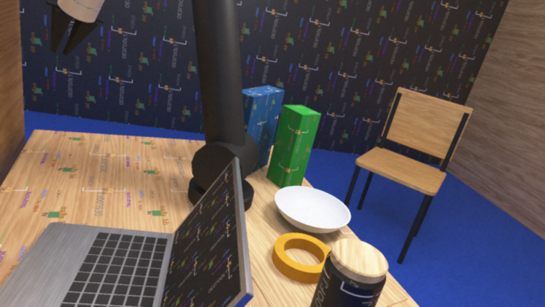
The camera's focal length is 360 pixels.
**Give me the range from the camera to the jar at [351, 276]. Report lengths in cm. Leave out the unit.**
45.1

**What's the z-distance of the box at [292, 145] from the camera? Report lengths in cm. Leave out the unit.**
86.0

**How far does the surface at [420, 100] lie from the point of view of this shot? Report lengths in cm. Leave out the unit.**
207.6

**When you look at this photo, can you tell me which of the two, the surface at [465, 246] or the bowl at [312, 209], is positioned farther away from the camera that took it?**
surface at [465, 246]

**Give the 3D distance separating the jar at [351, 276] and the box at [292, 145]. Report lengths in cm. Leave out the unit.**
44.8

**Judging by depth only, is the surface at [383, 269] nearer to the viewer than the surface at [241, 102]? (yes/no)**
yes

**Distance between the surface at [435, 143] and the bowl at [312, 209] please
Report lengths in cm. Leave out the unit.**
152.8

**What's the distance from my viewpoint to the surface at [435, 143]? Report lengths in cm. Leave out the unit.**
208.1

